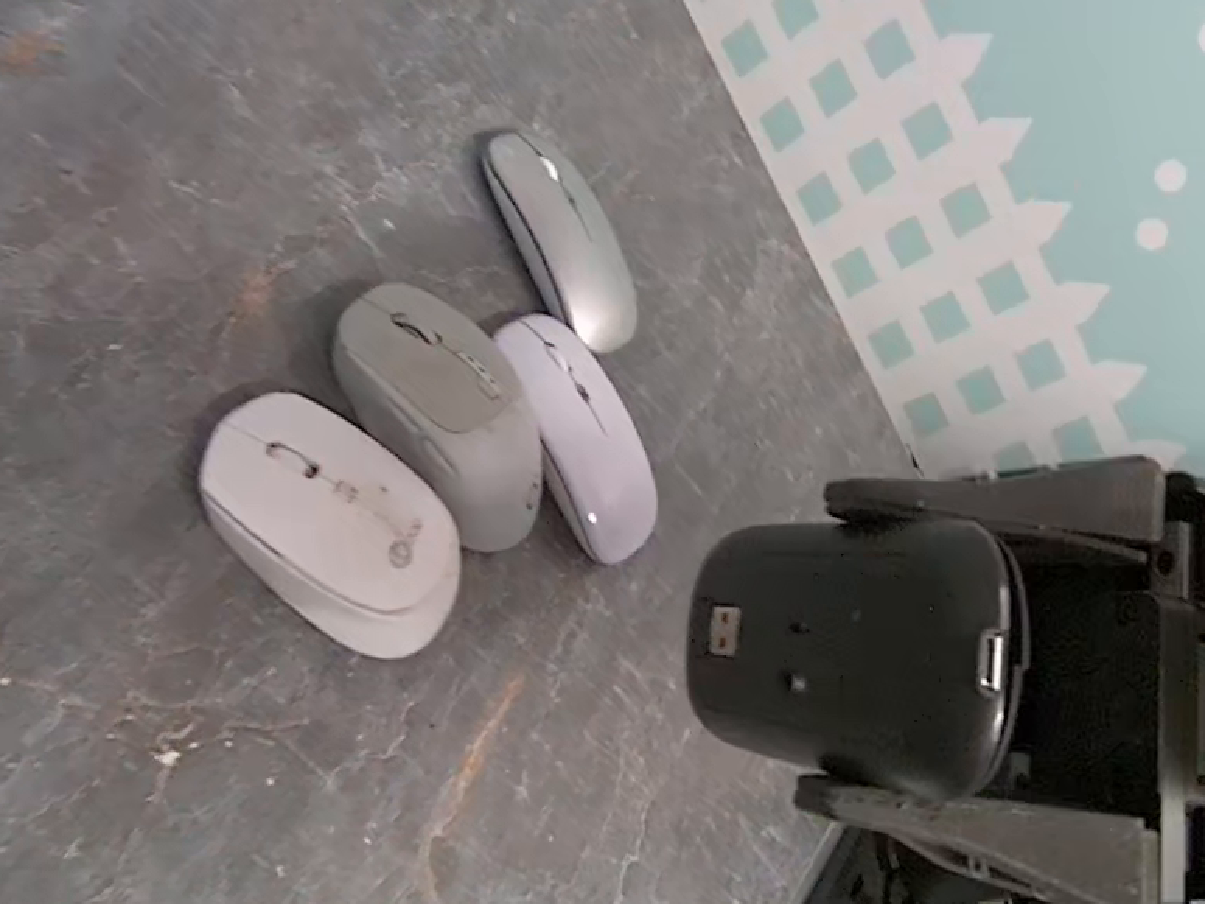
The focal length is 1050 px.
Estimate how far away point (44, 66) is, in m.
0.351
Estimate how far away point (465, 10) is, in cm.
53.3
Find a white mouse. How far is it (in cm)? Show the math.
Position in the image: (605, 489)
Opposite edges: (529, 314), (632, 553)
Span in pixels = √((632 − 529)² + (553 − 314)²) = 260 px
Real span ≈ 11.1 cm
Depth = focal length × real span / span in pixels = 1050 × 11.1 / 260 = 44.8 cm
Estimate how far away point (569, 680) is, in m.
0.436
